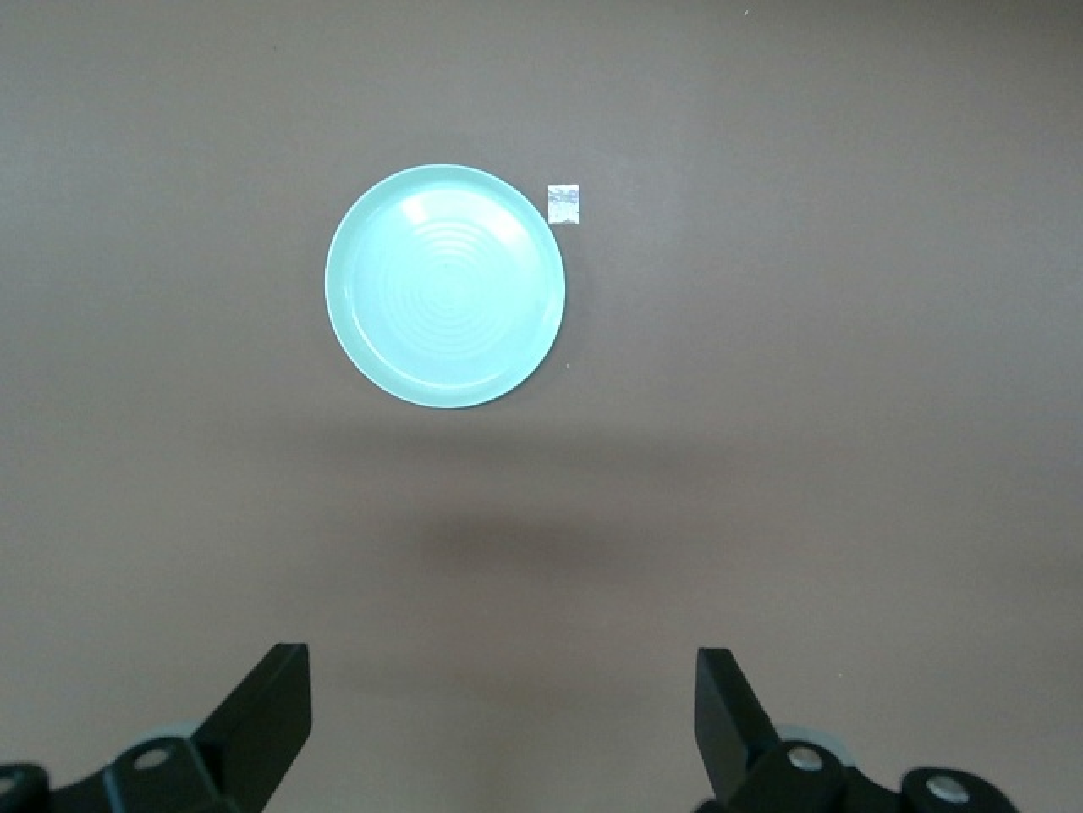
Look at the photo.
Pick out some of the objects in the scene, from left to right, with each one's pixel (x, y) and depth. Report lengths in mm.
light blue plate: [445, 287], 515 mm
small silver sticker: [562, 199], 507 mm

